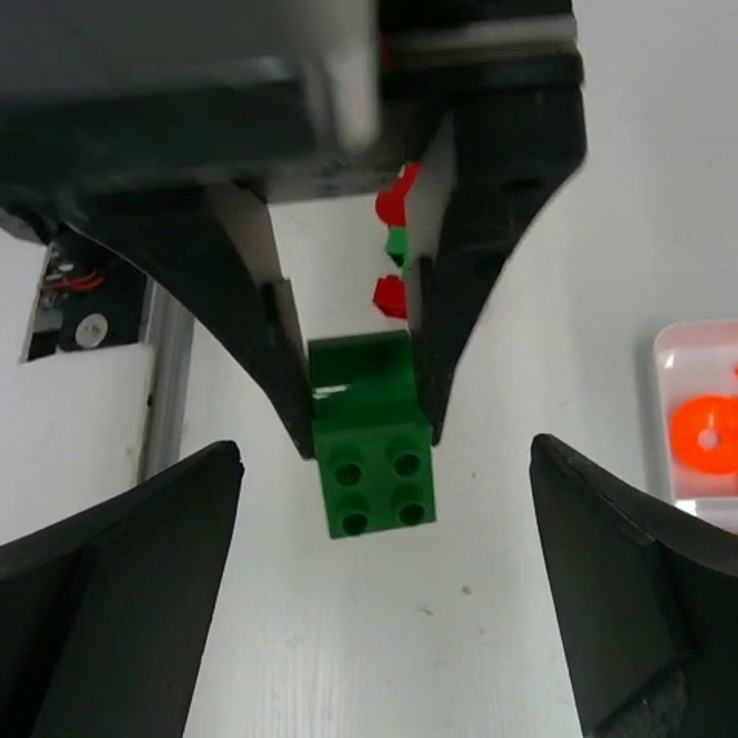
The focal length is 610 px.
Operator: If you measured the small green two-stud-wide brick at (374, 434) with a tape, what would you get along its longest side? Use metres.
Robot: 0.059
Operator: What depth does the camera see the small green two-stud-wide brick at (374, 434) at? Use metres.
Robot: 0.165
Operator: From this photo, how wide is the small green two-stud-wide brick at (374, 434)? Use metres.
Robot: 0.031
